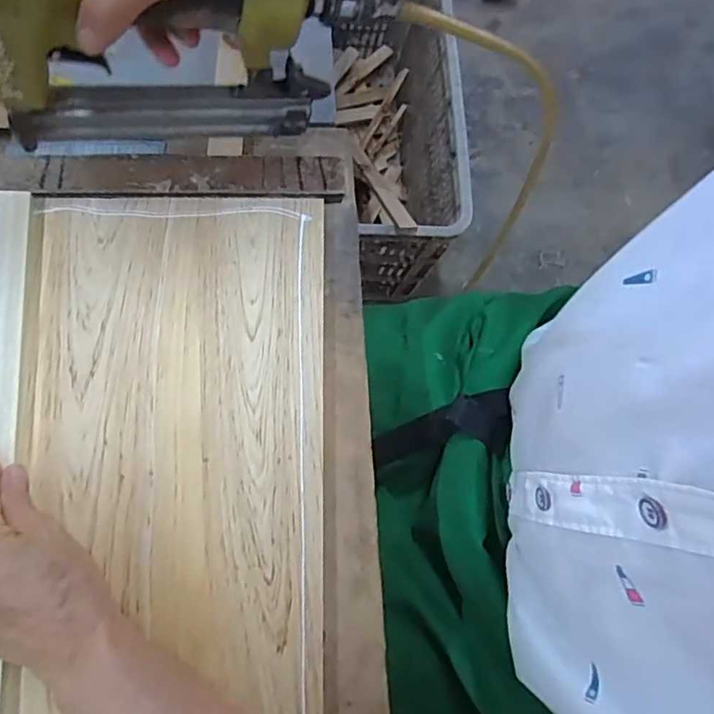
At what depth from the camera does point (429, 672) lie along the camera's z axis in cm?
46.2

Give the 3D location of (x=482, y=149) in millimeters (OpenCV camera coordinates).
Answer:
(267, -465, 1313)

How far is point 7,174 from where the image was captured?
393 millimetres

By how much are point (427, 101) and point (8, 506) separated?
0.998m

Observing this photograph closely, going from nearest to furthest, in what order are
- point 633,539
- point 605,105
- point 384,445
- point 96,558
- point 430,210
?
1. point 633,539
2. point 96,558
3. point 384,445
4. point 430,210
5. point 605,105

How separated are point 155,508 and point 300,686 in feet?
0.448

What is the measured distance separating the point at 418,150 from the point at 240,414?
86.8 cm

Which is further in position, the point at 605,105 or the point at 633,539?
the point at 605,105

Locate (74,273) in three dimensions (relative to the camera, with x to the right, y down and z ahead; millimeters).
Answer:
(-208, -61, 392)

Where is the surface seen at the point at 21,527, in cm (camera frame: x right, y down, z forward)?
(-19.2, 9.7, 30.9)

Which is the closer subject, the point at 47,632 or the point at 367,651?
the point at 47,632

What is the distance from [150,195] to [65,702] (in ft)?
1.076

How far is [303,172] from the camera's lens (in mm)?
443

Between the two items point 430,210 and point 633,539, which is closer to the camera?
point 633,539

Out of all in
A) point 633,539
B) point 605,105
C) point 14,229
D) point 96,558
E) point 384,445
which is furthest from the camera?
point 605,105

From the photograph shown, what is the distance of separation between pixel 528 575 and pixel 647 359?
14.6 centimetres

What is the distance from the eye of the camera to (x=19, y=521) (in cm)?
31.4

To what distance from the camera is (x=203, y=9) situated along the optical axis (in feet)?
0.968

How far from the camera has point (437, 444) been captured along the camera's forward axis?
49.4 cm

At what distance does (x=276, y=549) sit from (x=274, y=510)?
24 mm

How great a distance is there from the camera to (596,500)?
284 millimetres

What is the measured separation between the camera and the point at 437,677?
464 mm

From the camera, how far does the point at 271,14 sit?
11.95 inches
